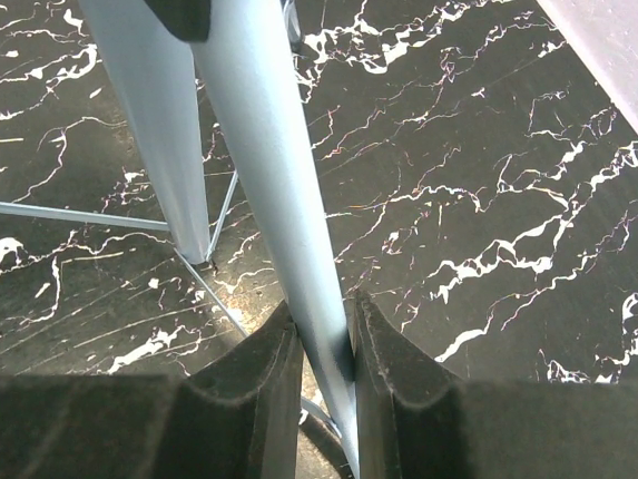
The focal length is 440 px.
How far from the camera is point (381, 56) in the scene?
1.226 ft

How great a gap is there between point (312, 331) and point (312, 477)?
206mm

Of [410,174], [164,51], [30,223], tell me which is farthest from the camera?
[410,174]

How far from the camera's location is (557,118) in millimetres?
398

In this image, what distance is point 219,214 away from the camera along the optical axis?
309 millimetres

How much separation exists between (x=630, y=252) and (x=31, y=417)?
1.499 ft

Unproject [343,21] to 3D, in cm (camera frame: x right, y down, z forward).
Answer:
(2.1, -18.7, 37.5)

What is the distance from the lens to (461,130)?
1.218ft

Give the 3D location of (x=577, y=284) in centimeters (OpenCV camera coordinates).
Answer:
(21.7, 3.8, 35.6)

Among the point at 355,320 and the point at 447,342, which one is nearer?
the point at 355,320

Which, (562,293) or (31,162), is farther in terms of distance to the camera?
(562,293)

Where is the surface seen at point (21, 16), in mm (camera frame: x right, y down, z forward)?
(-211, -158, 316)

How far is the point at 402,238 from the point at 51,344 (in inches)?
9.60

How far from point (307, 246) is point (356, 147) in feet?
0.864

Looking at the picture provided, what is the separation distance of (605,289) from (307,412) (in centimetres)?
27.2

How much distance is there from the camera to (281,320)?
11.4cm

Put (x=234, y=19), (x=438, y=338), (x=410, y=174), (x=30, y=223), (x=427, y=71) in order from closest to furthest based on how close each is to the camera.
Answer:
(x=234, y=19) → (x=30, y=223) → (x=438, y=338) → (x=410, y=174) → (x=427, y=71)

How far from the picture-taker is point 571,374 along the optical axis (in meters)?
0.333

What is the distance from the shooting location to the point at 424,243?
1.103 ft

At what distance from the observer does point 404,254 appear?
33.0 centimetres

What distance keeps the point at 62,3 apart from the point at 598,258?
0.472 meters

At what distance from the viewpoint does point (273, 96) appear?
7.2cm
